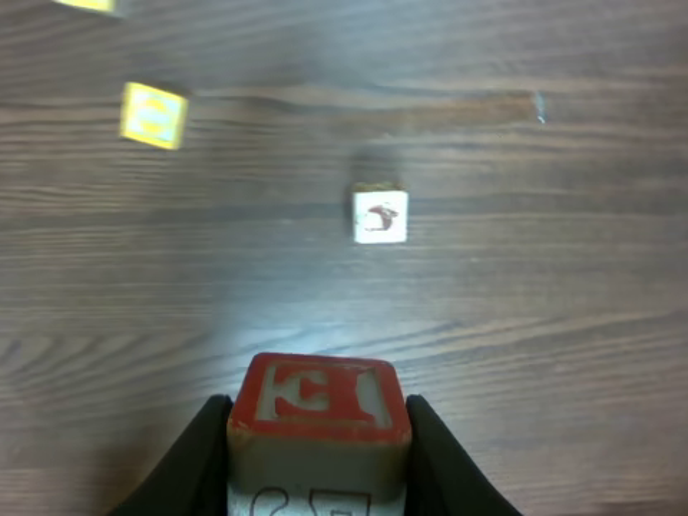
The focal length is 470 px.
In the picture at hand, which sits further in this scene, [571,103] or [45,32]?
[571,103]

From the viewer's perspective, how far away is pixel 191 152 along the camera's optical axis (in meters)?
0.283

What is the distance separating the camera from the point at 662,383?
0.373 metres

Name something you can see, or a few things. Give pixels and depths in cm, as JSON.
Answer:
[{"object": "red-lettered cube", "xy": [314, 394], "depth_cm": 8.6}]

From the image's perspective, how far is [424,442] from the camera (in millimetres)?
73

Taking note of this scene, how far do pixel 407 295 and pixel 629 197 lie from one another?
0.157 meters

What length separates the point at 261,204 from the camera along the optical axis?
299 millimetres

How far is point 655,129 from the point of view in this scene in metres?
0.303

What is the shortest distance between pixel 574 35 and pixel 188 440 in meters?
0.305

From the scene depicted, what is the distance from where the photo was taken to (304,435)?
7.5cm

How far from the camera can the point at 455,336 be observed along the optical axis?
34.5 centimetres

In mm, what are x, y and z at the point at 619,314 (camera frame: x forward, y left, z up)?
(349, -197, -41)

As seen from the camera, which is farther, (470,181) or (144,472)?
(144,472)

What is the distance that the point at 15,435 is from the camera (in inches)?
13.66

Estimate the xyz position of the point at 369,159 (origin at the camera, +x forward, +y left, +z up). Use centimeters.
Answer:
(29.5, -1.5, 6.2)

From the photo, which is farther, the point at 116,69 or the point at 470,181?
the point at 470,181

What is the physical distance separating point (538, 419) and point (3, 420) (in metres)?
0.421

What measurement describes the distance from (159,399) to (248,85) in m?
0.238
